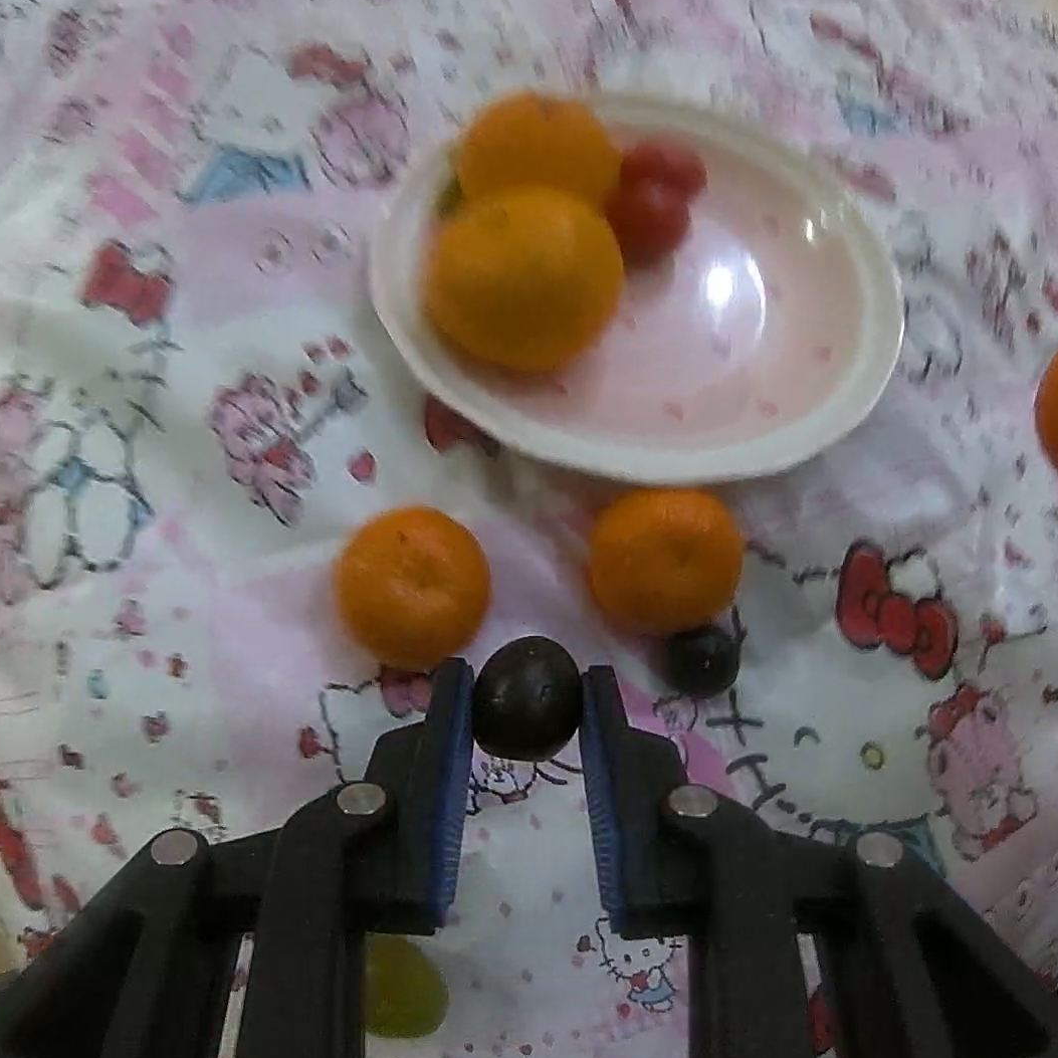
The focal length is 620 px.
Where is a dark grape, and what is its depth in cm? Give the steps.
Pixel: (523, 697)
Edge pixels: (527, 636), (527, 762)
Span in the image = 762 - 636 = 126 px
Physical span: about 2.5 cm
Distance from the camera = focal length * physical span / span in the image = 620 * 2.5 / 126 = 12.3 cm
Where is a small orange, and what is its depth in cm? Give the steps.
Pixel: (665, 560)
Edge pixels: (585, 563), (743, 563)
Span in the image = 743 - 585 = 158 px
Physical span: about 4.5 cm
Distance from the camera = focal length * physical span / span in the image = 620 * 4.5 / 158 = 17.7 cm
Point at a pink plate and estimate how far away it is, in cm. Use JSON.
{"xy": [772, 365], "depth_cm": 20.9}
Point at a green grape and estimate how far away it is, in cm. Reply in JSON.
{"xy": [404, 986], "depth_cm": 12.7}
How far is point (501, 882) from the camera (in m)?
0.156
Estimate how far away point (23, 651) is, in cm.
15.2
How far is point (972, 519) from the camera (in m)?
0.187
